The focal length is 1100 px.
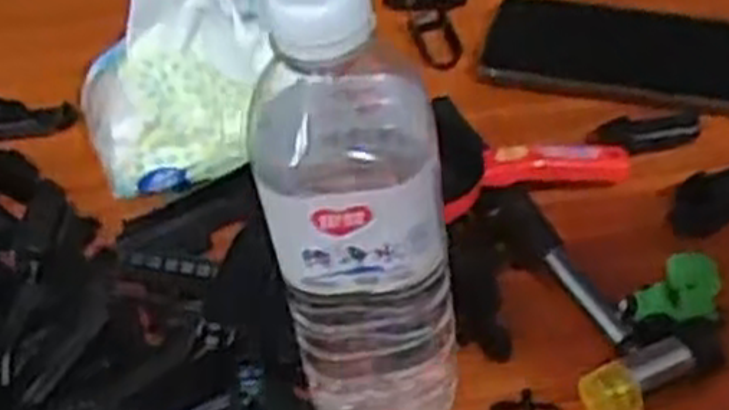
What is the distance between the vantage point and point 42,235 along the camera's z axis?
0.53 metres

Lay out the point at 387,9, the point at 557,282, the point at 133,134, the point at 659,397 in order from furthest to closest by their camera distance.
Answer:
the point at 387,9, the point at 133,134, the point at 557,282, the point at 659,397

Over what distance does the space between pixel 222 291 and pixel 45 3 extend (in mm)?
273

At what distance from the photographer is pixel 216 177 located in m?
0.57

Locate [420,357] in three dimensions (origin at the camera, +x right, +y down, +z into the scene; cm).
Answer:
(2.2, 6.0, 42.9)

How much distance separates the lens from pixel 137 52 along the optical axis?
564mm

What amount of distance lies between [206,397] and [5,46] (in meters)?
0.32

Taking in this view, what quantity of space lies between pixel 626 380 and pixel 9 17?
1.443 feet

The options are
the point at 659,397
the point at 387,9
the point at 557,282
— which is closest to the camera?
the point at 659,397

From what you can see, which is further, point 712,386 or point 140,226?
point 140,226

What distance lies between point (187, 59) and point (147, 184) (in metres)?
0.07

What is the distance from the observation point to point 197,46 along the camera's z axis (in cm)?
58.2

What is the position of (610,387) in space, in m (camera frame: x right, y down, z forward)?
(0.104, 0.077, 0.457)

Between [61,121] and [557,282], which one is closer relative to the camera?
[557,282]

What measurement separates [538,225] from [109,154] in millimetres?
225

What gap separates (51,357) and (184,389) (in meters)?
0.06

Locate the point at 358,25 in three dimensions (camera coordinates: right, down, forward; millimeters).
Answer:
(-2, -53, 328)

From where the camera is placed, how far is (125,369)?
467 mm

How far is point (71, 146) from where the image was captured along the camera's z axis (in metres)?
0.60

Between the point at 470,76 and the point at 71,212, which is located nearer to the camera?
the point at 71,212

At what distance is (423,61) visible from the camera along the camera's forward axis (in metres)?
0.66

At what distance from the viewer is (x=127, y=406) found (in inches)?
18.02

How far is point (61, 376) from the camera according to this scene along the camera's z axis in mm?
460
